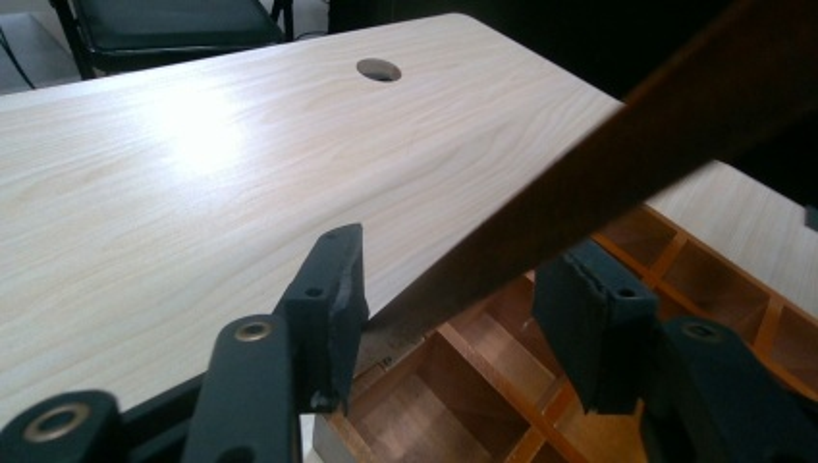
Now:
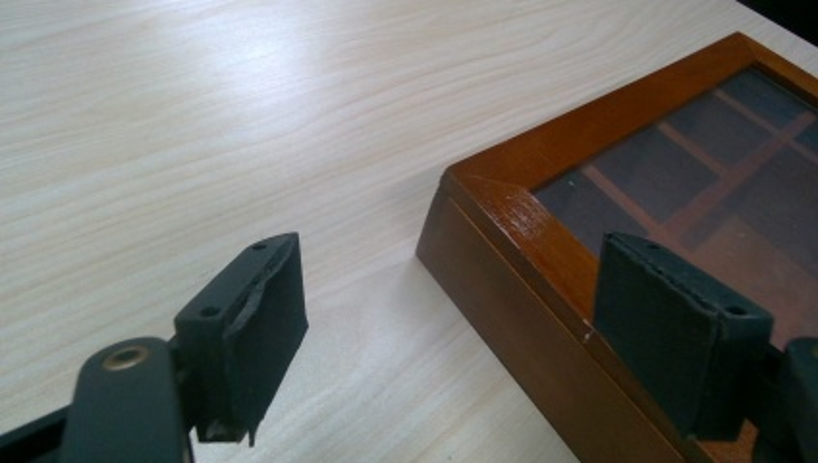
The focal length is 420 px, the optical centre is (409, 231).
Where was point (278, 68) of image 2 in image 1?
[174, 232]
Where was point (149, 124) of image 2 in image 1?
[18, 325]
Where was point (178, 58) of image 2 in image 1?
[60, 234]
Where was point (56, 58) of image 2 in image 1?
out of view
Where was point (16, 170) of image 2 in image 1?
out of view
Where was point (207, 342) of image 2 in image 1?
on the gripper
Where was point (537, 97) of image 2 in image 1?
[440, 229]
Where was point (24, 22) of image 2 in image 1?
out of view
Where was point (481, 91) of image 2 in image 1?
[385, 231]
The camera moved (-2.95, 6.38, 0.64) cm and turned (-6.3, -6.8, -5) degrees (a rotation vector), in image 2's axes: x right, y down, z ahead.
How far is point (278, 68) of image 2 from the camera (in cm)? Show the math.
Same point in image 1: (174, 232)
Lens distortion: small
Without the rotation = (174, 232) rotated by (6.3, 6.8, 5) degrees = (237, 169)
Disparity in y = 169 - 68 = 101 px
Pixels from centre = 169 - 231 = -62 px
Depth = (focal length · move down - pixels from centre · move ahead) / disparity = (420 · 6.38 - (-62) · 0.64) / 101 = (2679.6 - (-39.68)) / 101 = 2719.28 / 101 = 26.9 cm
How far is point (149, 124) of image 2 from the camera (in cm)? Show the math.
Same point in image 1: (18, 325)
Lens distortion: small
Without the rotation = (18, 325) rotated by (6.3, 6.8, 5) degrees = (102, 242)
Disparity in y = 242 - 124 = 118 px
Pixels from centre = 242 - 231 = 11 px
Depth = (focal length · move down - pixels from centre · move ahead) / disparity = (420 · 6.38 - 11 · 0.64) / 118 = (2679.6 - 7.04) / 118 = 2672.56 / 118 = 22.6 cm
